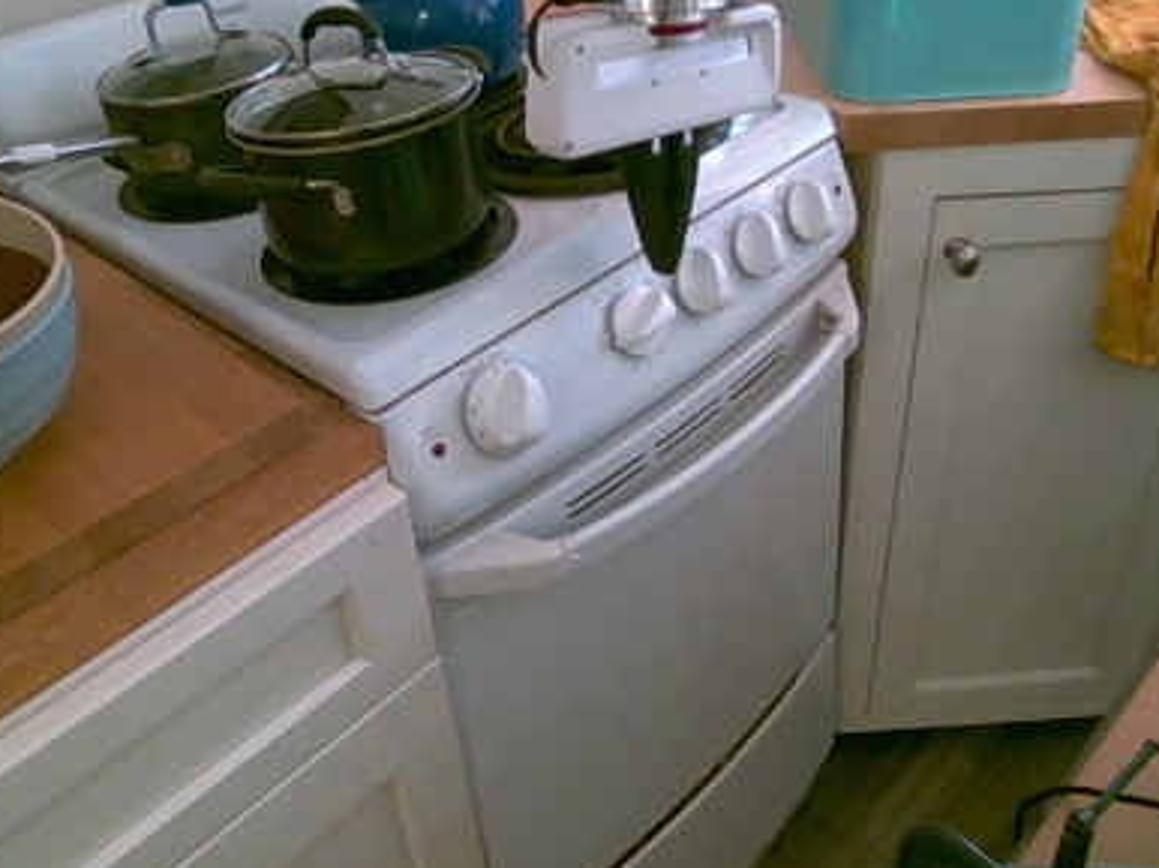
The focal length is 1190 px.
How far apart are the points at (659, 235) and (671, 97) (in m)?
0.093
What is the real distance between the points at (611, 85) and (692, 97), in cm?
7.1
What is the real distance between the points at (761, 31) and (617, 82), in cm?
12.8
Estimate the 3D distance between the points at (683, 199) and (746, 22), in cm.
12.1
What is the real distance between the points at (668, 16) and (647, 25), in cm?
1.4
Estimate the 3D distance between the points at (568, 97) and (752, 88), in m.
0.160
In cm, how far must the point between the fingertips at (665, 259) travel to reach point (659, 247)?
2.3
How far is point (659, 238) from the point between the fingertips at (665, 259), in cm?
2.8
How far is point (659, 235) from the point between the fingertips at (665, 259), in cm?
3.0
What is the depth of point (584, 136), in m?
0.717
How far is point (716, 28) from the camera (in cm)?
76.0
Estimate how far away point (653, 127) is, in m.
0.752
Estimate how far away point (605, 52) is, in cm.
70.9
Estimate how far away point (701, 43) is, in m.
0.761
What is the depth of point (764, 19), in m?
0.783
